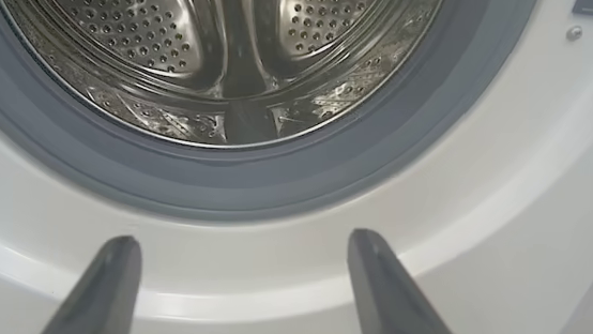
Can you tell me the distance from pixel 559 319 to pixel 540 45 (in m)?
0.235

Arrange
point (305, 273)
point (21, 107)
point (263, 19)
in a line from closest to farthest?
1. point (21, 107)
2. point (305, 273)
3. point (263, 19)

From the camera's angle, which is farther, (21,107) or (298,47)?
(298,47)

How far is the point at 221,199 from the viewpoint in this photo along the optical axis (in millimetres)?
333

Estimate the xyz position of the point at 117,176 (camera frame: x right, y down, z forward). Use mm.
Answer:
(-106, 6, 307)

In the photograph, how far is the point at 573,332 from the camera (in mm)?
696

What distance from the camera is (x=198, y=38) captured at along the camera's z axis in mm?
571

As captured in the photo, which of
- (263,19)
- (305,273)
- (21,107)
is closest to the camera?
(21,107)

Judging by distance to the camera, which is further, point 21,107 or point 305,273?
point 305,273

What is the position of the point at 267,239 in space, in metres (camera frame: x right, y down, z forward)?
(-0.020, 0.049, 0.357)

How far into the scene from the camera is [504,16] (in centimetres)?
28.8

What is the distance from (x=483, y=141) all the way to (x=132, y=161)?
216 mm

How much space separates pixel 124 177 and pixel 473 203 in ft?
0.735

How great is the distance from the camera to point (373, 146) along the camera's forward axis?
0.325 m

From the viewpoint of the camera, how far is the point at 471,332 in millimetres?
420

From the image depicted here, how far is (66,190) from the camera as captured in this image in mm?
306

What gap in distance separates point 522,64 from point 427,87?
0.054m

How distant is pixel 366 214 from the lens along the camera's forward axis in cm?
35.7

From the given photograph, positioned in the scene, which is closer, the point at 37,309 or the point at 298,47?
the point at 37,309

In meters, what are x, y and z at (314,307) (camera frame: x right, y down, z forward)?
(0.012, 0.100, 0.379)

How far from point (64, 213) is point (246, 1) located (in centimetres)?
33.6

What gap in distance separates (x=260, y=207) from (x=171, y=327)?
0.110m

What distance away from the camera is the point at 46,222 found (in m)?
0.317
